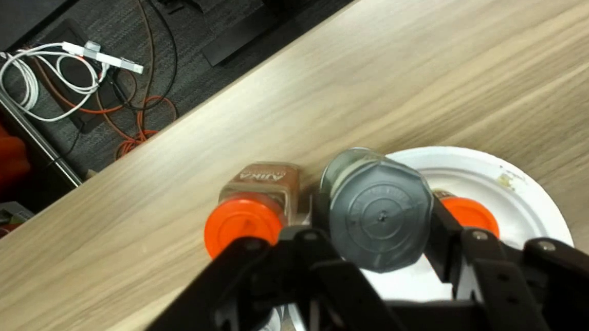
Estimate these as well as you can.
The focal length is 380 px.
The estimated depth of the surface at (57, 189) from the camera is 1.393 m.
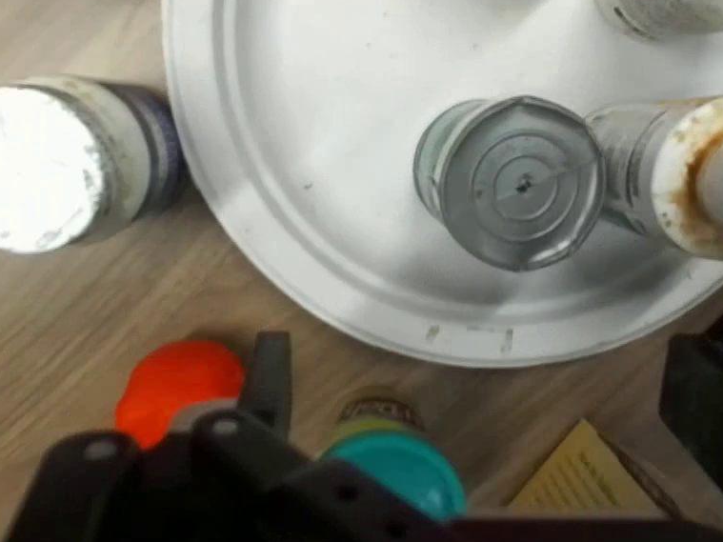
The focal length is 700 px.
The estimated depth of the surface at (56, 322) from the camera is 0.255 m.
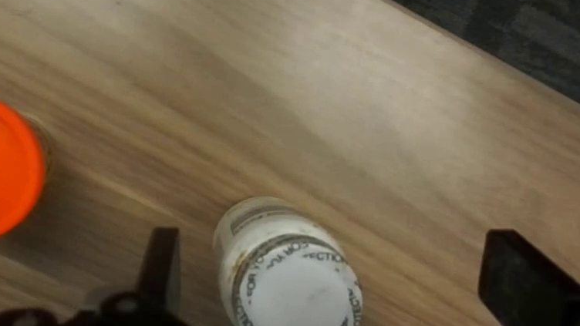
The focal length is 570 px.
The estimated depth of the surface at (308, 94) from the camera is 0.253 m.
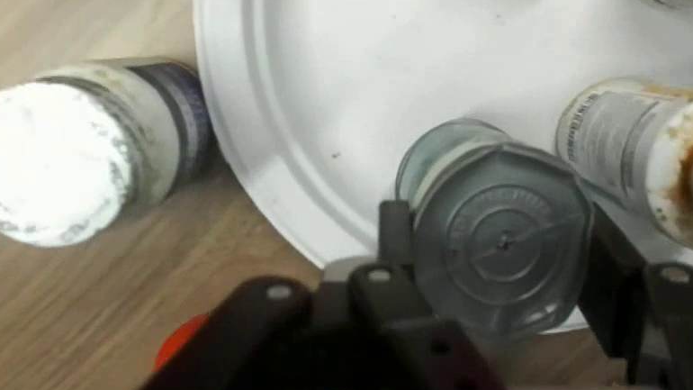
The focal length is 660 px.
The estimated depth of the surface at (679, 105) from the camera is 0.159 m.
